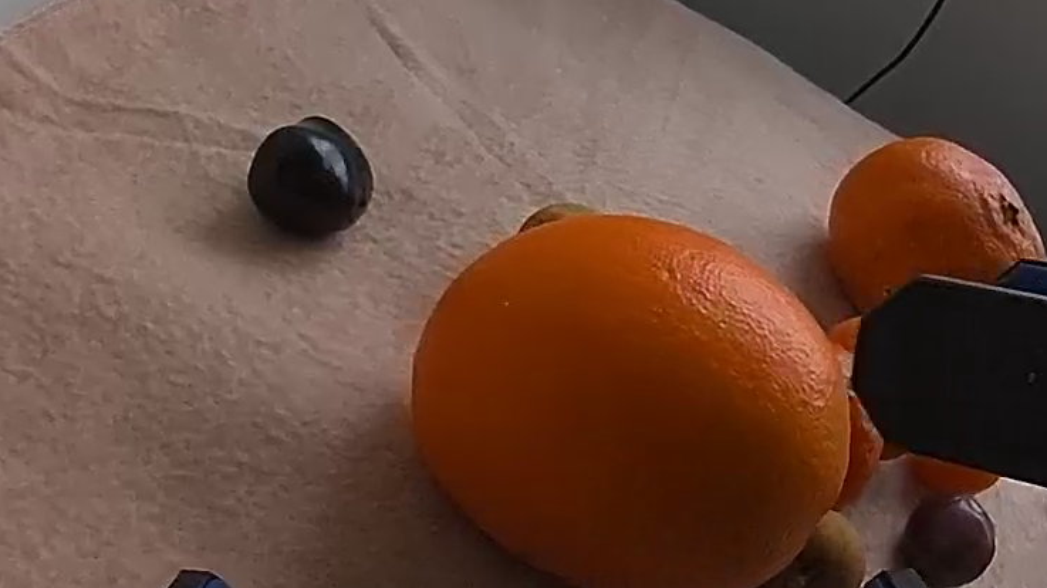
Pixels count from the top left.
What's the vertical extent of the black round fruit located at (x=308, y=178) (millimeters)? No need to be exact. around 16 millimetres
